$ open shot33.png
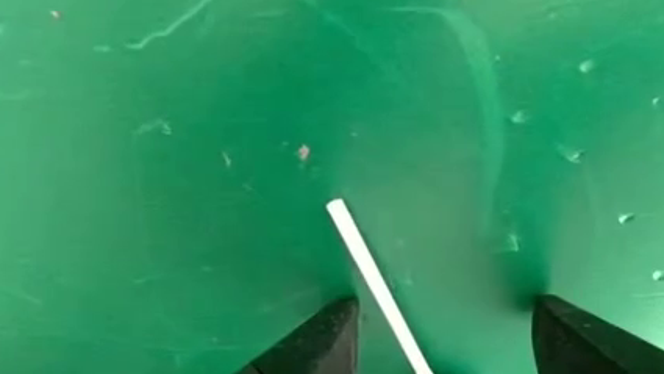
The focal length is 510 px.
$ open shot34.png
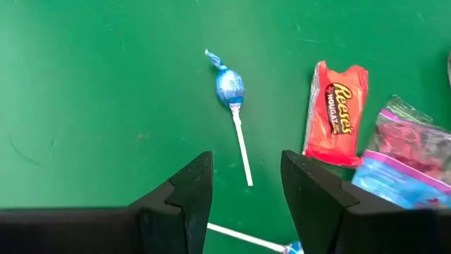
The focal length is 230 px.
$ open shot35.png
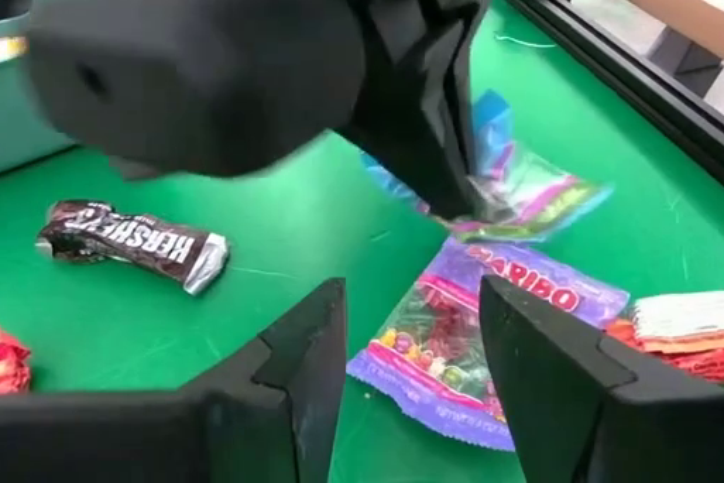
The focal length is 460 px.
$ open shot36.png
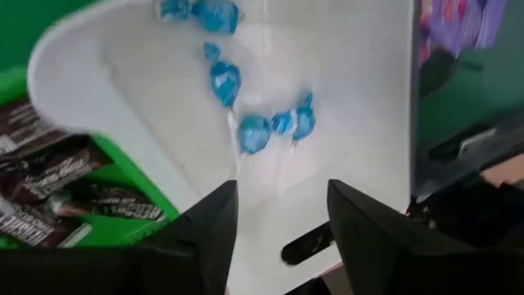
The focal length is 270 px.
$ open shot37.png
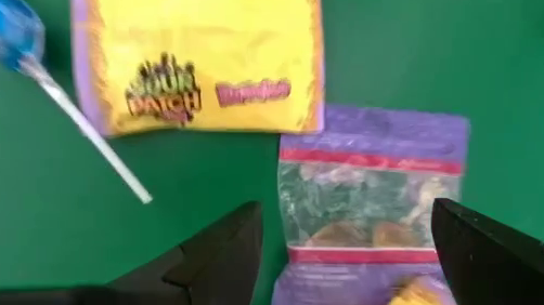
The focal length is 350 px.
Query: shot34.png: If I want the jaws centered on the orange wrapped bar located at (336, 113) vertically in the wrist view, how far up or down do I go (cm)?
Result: up: 1.4
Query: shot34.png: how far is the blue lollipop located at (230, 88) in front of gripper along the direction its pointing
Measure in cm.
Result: 5.3
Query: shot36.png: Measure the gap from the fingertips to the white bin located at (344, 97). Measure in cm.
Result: 12.2
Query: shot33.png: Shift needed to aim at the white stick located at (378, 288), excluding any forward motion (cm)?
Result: left: 1.3; up: 1.1
